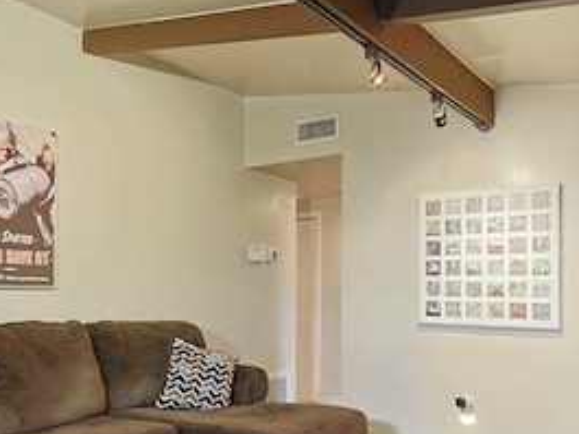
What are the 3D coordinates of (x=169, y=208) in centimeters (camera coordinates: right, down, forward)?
(-86, -5, 465)

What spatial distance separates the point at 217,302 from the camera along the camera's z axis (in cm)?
499

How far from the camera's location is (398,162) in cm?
469

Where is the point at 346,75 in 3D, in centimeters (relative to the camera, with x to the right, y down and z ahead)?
(36, -90, 441)

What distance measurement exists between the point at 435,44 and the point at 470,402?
224cm

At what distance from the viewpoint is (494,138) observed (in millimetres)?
4312

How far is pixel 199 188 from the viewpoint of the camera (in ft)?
16.2

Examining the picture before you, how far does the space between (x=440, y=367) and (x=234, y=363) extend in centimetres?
139

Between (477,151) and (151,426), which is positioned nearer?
(151,426)

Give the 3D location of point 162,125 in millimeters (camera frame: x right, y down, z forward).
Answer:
(-891, -620, 4655)

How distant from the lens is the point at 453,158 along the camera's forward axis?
14.7 feet

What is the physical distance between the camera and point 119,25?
3948 millimetres

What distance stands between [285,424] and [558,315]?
71.6 inches

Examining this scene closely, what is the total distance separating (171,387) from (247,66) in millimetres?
2155

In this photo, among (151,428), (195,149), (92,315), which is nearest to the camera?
(151,428)

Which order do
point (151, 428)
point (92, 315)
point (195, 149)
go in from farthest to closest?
point (195, 149)
point (92, 315)
point (151, 428)

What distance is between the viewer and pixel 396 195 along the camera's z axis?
4675 mm

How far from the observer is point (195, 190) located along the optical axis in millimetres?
4892

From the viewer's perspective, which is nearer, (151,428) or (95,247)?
(151,428)

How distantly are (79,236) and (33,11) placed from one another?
1.29 metres

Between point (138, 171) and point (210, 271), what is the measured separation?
0.98 meters

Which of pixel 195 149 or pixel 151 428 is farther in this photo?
pixel 195 149

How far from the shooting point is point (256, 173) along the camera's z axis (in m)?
5.51
